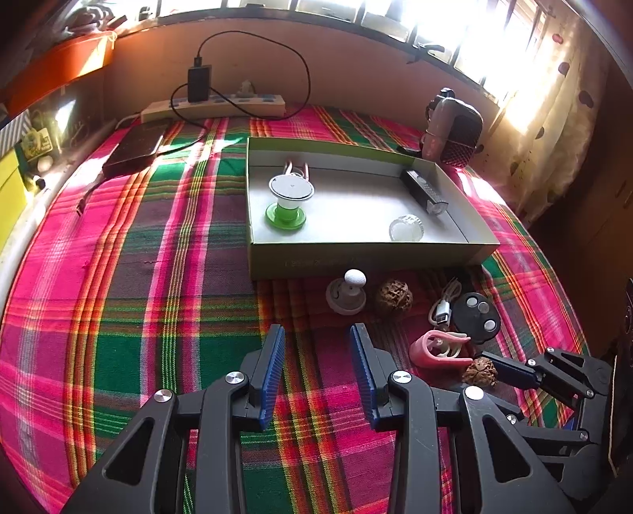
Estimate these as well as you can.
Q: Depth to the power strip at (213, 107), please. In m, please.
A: 0.310
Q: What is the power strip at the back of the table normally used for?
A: Supplying power to plugged-in devices
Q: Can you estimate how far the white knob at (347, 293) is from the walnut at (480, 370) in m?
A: 0.103
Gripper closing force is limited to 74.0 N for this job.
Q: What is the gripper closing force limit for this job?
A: 74.0 N
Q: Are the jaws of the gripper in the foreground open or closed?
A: Open
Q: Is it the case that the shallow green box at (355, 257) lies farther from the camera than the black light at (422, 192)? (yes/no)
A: no
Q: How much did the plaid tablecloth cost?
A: Can't tell from the photo
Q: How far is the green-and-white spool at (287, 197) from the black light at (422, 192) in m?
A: 0.167
